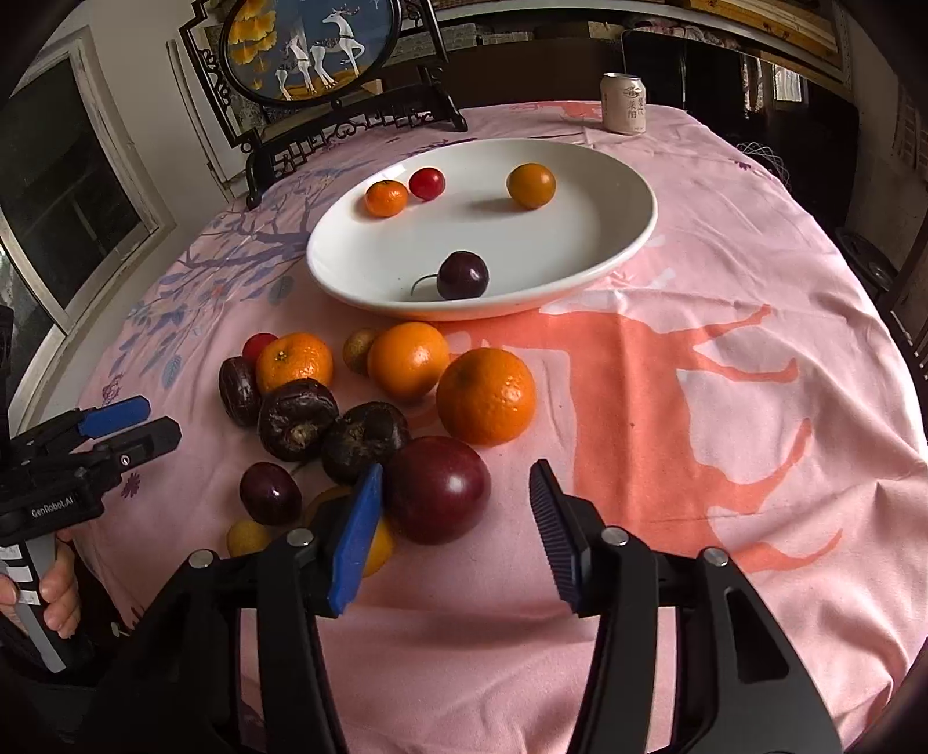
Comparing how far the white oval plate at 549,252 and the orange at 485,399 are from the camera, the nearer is the orange.
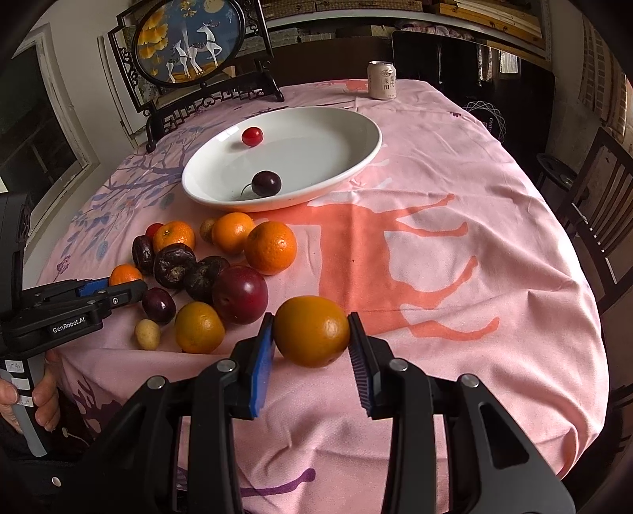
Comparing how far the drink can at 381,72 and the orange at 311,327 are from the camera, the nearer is the orange.
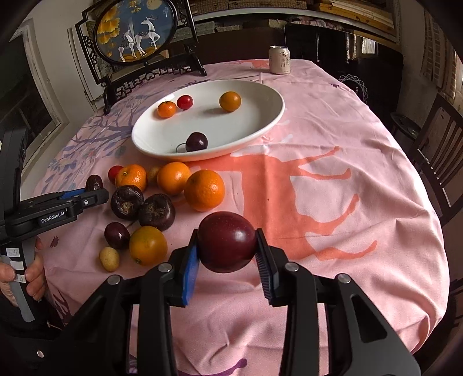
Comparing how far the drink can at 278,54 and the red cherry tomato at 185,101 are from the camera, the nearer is the red cherry tomato.
